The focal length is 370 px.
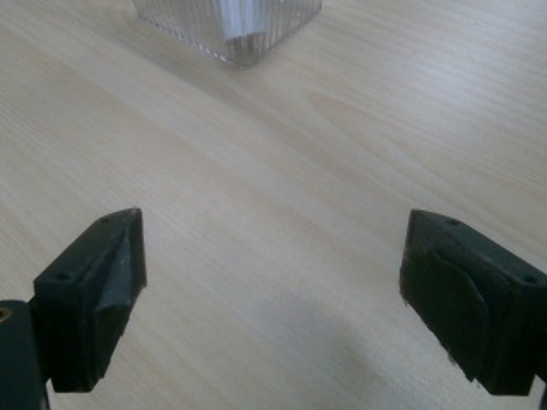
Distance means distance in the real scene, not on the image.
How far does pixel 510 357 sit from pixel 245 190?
12.0 cm

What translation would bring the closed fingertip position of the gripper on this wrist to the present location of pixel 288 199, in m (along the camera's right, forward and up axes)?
(0.008, 0.058, 0.009)

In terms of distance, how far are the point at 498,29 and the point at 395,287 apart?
182 millimetres

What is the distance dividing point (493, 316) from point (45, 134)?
8.24 inches

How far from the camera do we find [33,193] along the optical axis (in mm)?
170

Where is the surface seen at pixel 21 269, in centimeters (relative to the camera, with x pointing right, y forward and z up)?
(-10.9, 15.0, -2.8)

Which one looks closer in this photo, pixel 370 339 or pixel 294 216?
pixel 370 339

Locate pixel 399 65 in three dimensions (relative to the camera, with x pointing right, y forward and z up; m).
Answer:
(0.071, 0.218, 0.079)

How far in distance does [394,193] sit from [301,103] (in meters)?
0.069

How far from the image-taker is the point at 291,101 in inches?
7.97

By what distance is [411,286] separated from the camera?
9.8cm

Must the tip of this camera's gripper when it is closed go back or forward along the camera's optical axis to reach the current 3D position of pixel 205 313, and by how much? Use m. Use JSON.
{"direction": "forward", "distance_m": 0.031}

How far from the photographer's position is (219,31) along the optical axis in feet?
0.663

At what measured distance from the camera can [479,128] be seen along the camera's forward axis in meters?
0.194

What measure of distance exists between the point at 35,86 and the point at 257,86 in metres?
0.133

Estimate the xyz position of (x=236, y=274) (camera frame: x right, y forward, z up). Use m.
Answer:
(-0.015, 0.152, -0.028)

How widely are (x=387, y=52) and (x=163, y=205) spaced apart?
6.22 inches

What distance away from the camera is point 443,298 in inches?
3.40

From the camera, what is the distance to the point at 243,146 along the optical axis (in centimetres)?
18.6

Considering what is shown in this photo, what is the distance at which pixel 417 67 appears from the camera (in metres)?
0.217

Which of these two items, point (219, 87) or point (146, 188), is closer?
point (146, 188)

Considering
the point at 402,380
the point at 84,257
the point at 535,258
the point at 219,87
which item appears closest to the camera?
the point at 84,257

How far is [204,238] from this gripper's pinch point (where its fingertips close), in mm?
56

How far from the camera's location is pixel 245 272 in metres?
0.153

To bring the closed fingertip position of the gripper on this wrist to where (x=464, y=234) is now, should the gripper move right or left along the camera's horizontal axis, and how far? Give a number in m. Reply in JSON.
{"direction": "right", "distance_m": 0.043}

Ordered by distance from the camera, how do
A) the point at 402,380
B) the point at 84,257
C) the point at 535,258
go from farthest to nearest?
the point at 535,258 > the point at 402,380 > the point at 84,257

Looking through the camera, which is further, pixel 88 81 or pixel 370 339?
pixel 88 81
